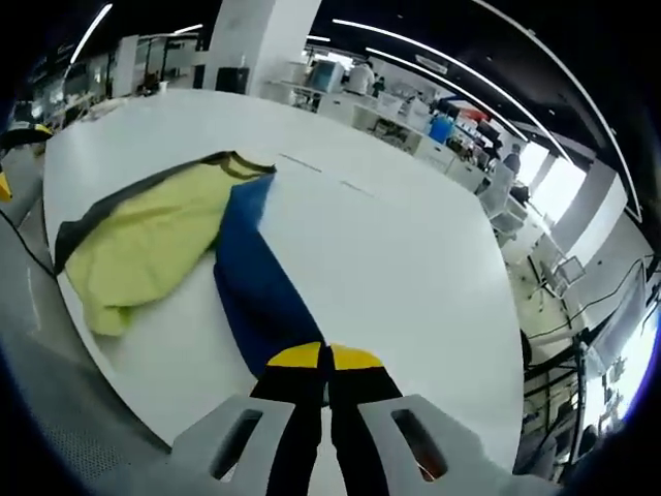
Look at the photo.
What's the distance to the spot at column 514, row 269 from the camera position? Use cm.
217.1 cm
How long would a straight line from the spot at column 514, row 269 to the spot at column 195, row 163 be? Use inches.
133.7 in
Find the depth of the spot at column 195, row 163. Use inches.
14.9 in
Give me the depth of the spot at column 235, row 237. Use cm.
25.8 cm
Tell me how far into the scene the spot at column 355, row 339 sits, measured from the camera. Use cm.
25.1 cm
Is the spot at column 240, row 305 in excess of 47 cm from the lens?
No
